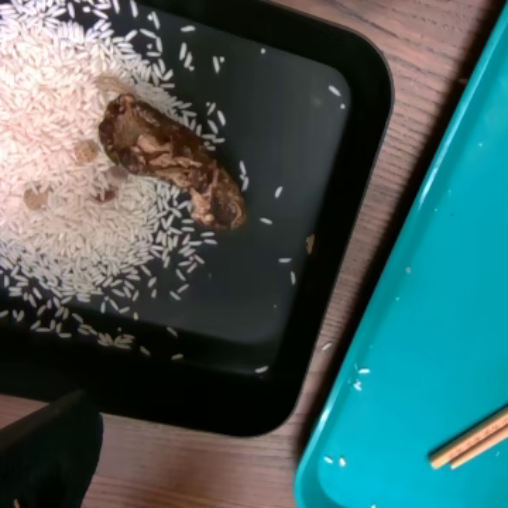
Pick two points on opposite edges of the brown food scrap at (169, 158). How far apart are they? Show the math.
True size ≈ 6.9 cm
Endpoints: (106, 113), (244, 213)
Size in the image = √((244 − 106)² + (213 − 113)²) = 170 px
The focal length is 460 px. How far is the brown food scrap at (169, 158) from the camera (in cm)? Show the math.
Distance from the camera = focal length × true size / size in the image = 460 × 6.9 / 170 = 18.7 cm
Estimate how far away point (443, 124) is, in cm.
22.4
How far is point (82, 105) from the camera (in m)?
0.199
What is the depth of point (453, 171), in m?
0.228
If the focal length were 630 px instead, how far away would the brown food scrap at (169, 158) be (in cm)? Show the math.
Distance from the camera = focal length × true size / size in the image = 630 × 6.9 / 170 = 25.6 cm
